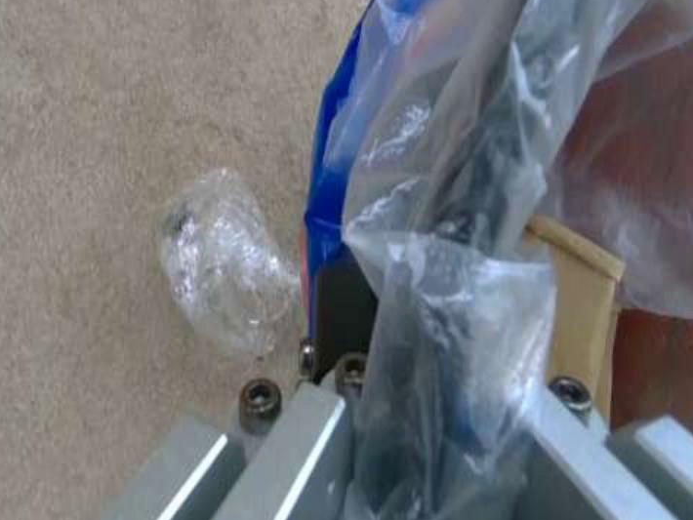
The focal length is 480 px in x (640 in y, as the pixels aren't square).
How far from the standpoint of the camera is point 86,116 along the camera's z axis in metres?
0.339

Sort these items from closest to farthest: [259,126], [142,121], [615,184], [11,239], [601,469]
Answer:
[601,469]
[615,184]
[11,239]
[142,121]
[259,126]

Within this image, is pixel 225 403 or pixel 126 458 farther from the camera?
pixel 225 403

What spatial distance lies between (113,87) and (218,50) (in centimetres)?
8.3

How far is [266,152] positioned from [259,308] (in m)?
0.099

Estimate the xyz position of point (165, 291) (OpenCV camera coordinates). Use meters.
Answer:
(-0.137, 0.017, 0.356)

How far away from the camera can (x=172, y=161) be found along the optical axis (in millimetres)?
362

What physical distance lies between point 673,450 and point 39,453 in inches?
14.32

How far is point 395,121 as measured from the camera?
0.363 feet

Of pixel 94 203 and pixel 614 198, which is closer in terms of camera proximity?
pixel 614 198

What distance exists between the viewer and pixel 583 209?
18.2 cm

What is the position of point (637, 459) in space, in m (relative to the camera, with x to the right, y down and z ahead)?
(0.048, 0.025, 0.080)

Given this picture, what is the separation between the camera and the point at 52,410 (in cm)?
32.2

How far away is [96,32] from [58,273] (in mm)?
136

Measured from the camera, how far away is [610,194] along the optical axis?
0.591 ft

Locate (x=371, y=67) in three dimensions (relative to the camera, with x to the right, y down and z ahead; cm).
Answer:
(0.7, -4.2, 13.8)

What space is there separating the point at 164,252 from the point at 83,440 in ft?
0.376

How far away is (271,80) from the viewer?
398 mm

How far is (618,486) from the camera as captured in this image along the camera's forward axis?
0.070 metres

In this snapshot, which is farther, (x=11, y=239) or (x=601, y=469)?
(x=11, y=239)

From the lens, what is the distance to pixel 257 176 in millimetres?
389

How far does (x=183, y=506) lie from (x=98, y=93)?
1.104 feet

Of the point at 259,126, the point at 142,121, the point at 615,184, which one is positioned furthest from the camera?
the point at 259,126
